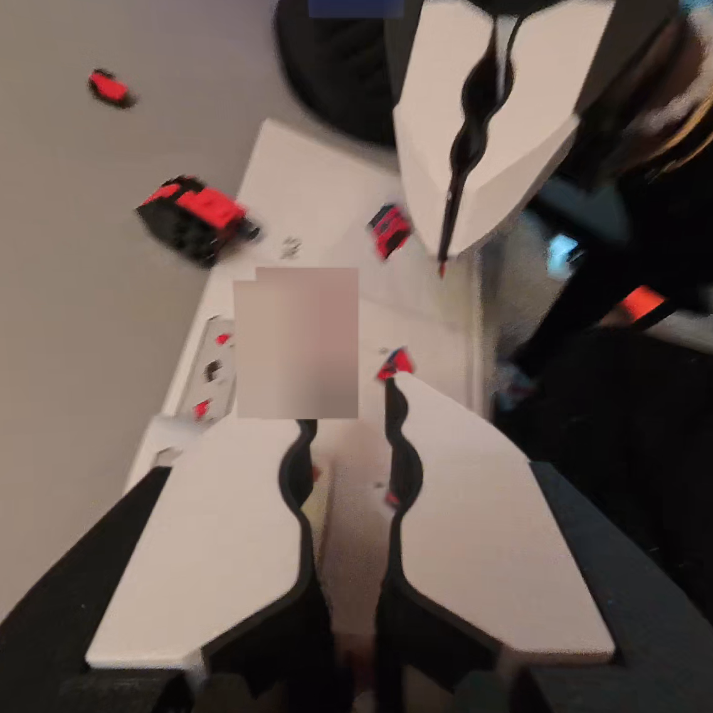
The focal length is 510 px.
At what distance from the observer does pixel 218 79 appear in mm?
278

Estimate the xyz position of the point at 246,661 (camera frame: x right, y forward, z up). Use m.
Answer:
(-0.015, 0.063, -0.041)

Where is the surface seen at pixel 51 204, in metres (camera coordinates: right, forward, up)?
(-0.119, 0.204, 0.058)

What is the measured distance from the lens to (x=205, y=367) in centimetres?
18.9

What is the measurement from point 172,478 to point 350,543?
98mm

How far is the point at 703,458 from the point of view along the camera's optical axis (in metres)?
0.235

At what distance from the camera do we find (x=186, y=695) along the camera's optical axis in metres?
0.059

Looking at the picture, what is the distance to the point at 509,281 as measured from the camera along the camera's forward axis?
4.391 feet

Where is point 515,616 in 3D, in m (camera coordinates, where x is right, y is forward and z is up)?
(0.021, 0.064, -0.035)

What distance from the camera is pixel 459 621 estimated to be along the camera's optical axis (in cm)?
6.4

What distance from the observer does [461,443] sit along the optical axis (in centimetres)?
9.9

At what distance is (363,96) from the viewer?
28.6cm

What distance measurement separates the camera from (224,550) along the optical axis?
0.075 meters
